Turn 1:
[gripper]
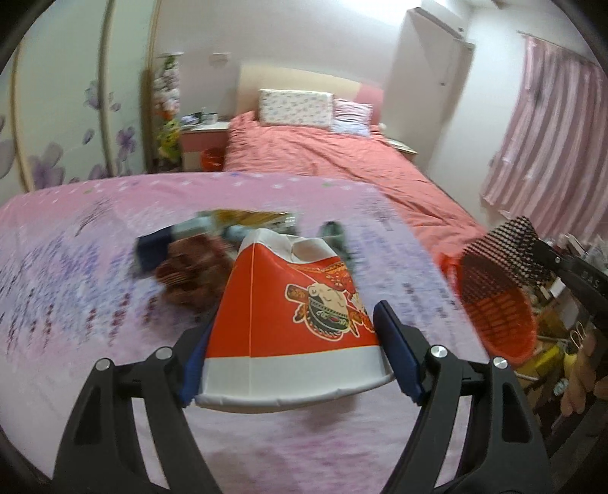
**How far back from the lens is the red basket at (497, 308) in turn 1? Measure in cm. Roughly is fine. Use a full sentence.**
The z-distance from the camera to the red basket at (497, 308) in turn 1 is 42 cm.

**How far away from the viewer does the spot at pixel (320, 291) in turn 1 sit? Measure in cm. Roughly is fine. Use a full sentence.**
Relative to the camera, the spot at pixel (320, 291) in turn 1 sits at a depth of 10 cm.

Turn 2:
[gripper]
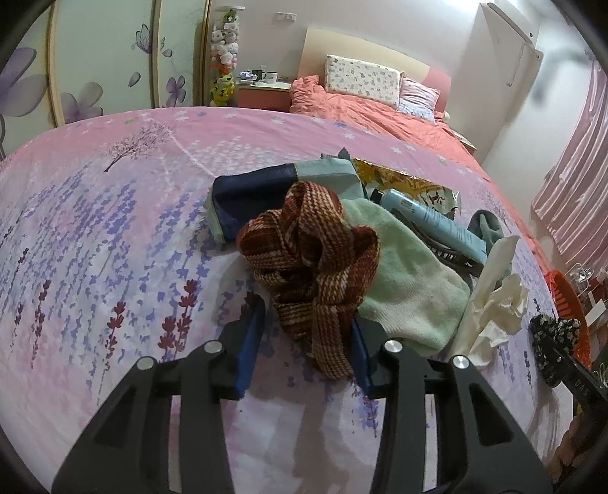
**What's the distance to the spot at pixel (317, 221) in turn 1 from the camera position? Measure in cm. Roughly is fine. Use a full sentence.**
Measured from the camera, the spot at pixel (317, 221) in turn 1 is 40 cm away.

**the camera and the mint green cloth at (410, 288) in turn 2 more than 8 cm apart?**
Yes.

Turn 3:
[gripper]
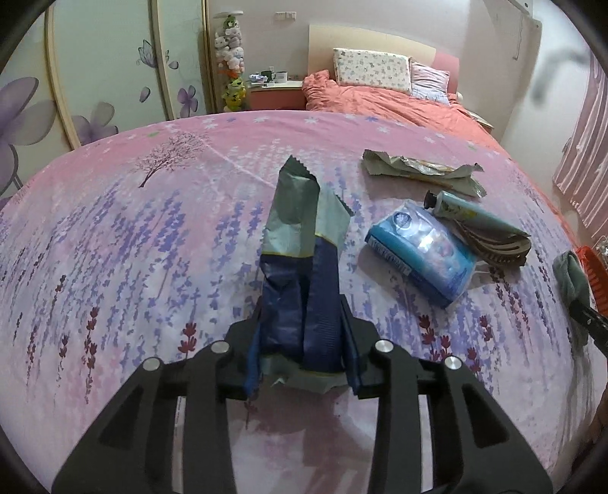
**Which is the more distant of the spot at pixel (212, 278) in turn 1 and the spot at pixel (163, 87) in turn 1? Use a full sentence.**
Of the spot at pixel (212, 278) in turn 1 and the spot at pixel (163, 87) in turn 1, the one with the larger depth is the spot at pixel (163, 87) in turn 1.

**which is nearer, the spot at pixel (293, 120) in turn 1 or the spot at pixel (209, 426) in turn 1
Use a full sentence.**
Between the spot at pixel (293, 120) in turn 1 and the spot at pixel (209, 426) in turn 1, the one closer to the camera is the spot at pixel (209, 426) in turn 1.

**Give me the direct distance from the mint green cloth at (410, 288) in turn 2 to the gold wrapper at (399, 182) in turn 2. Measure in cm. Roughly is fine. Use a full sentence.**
A straight line from the mint green cloth at (410, 288) in turn 2 to the gold wrapper at (399, 182) in turn 2 would be 11 cm long.

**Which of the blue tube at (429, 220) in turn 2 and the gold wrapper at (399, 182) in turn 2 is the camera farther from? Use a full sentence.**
Of the blue tube at (429, 220) in turn 2 and the gold wrapper at (399, 182) in turn 2, the one sitting further away is the gold wrapper.

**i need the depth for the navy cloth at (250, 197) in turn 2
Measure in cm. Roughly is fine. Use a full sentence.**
The navy cloth at (250, 197) in turn 2 lies at roughly 15 cm from the camera.

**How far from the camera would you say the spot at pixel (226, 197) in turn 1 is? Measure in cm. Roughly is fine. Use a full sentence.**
Looking through the camera, the spot at pixel (226, 197) in turn 1 is about 41 cm away.

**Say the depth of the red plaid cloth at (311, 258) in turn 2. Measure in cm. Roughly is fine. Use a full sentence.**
Seen from the camera, the red plaid cloth at (311, 258) in turn 2 lies at a depth of 10 cm.

